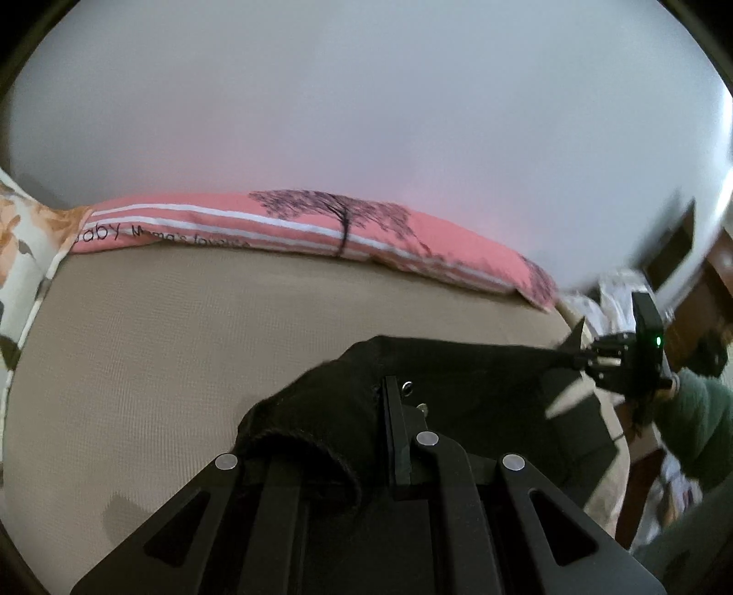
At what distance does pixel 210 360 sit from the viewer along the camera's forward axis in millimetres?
236

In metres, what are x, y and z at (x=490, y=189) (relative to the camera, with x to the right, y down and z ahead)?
(0.283, -0.278, 0.571)

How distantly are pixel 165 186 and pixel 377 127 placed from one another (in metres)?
0.41

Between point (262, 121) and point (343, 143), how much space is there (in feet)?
0.49

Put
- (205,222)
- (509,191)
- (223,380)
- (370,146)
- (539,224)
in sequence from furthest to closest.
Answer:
(539,224) > (509,191) > (370,146) > (205,222) > (223,380)

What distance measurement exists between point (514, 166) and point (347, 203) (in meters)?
0.43

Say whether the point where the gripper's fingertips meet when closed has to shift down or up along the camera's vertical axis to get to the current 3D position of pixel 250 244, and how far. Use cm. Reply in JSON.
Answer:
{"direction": "up", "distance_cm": 11.7}

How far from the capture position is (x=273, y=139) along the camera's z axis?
0.40 m

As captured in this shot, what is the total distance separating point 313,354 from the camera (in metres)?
0.29

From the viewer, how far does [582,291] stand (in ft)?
3.45

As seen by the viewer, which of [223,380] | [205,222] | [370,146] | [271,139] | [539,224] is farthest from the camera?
[539,224]

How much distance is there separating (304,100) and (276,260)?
10.80 inches

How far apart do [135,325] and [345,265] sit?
0.960ft

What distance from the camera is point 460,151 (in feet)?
1.59

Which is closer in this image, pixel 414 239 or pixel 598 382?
pixel 598 382

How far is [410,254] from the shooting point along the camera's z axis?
41.2cm

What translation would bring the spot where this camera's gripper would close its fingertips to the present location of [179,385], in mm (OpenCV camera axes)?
(-171, 35, 76)

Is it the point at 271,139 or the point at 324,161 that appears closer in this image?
the point at 271,139

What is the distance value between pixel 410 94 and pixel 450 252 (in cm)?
29.2

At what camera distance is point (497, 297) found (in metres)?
0.59

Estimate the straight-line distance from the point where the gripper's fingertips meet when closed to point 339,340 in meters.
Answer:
0.19

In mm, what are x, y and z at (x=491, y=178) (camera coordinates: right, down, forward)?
(278, -296, 547)

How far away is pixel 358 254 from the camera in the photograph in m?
0.40

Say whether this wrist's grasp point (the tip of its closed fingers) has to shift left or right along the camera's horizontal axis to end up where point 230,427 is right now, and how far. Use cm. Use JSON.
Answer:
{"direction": "left", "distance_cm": 11.9}

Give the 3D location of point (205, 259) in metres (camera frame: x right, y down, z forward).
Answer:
(-0.202, -0.061, 0.303)

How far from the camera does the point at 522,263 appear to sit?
0.57 m

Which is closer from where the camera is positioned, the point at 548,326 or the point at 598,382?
the point at 598,382
